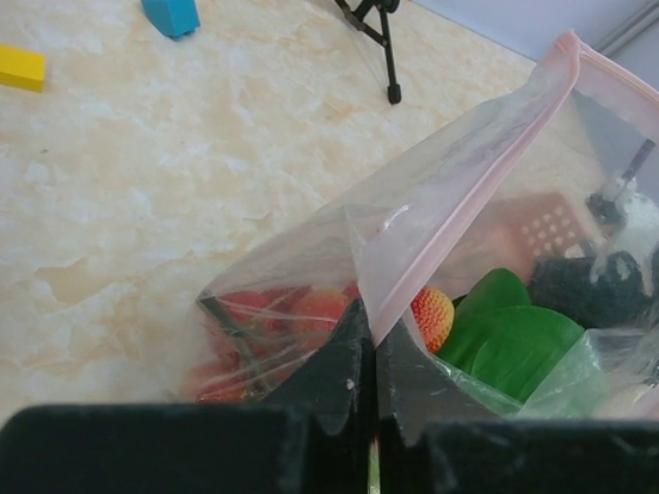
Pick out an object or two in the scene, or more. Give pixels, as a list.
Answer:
- clear crinkly zip-top bag (573,190)

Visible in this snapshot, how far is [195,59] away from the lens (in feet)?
1.552

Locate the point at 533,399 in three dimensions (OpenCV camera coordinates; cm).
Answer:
(8.5, 6.3, 20.7)

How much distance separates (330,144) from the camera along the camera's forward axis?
516mm

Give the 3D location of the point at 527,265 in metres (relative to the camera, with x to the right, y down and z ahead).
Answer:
(0.095, 0.009, 0.240)

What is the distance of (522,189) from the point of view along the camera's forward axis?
8.56 inches

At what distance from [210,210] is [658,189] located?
1.026 feet

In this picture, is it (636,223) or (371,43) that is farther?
(371,43)

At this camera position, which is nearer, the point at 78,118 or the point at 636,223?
the point at 636,223

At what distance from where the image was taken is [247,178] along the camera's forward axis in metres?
0.444

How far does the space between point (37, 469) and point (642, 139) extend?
0.208 meters

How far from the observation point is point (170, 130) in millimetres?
426

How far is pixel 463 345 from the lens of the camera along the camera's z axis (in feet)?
0.742

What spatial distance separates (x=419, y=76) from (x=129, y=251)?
44.7 cm

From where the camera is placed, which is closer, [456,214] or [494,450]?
[494,450]

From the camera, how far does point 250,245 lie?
0.417 meters

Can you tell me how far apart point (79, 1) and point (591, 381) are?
466 mm

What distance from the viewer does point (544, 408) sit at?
20.0 cm
